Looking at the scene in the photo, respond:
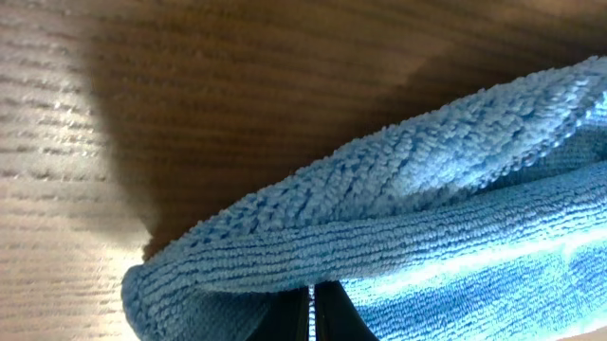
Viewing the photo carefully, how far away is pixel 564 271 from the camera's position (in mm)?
125

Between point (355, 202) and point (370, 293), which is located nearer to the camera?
point (355, 202)

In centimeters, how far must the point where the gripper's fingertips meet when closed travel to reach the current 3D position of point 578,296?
12.4

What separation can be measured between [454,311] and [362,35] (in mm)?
100

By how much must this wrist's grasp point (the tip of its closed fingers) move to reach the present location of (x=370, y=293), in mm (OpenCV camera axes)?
(21, 4, 0)

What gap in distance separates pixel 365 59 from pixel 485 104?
3.3 cm

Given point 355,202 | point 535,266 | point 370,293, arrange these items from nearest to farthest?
point 355,202, point 370,293, point 535,266

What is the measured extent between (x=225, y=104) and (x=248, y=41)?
14 millimetres

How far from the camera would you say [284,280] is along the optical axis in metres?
0.070

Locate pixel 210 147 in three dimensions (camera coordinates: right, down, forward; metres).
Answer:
(-0.022, -0.005, 0.070)

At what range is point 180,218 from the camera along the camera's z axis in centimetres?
7.8

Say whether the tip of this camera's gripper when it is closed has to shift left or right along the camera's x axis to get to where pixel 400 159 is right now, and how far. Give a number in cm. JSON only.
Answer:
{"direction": "right", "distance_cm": 2.4}

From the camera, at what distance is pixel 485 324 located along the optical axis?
116 millimetres

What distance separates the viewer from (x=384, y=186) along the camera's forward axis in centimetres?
7.4

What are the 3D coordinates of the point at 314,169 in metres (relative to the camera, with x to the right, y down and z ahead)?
(0.002, 0.000, 0.075)

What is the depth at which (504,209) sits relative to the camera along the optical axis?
0.261 feet

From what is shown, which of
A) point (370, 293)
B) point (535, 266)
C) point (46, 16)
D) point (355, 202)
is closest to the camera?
point (46, 16)

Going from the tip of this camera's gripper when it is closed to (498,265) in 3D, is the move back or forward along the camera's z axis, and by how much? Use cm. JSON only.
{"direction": "forward", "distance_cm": 1.7}

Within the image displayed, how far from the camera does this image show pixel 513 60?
3.25 inches

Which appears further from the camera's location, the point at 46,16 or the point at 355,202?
the point at 355,202

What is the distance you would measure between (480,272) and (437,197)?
0.172 feet

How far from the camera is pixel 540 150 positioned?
7.9cm

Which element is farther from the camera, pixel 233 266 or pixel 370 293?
pixel 370 293

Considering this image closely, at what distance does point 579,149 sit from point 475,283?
0.182 ft

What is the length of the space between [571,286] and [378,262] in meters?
0.112

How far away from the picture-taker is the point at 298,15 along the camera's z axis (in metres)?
0.061

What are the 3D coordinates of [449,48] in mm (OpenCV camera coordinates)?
(35, -30, 75)
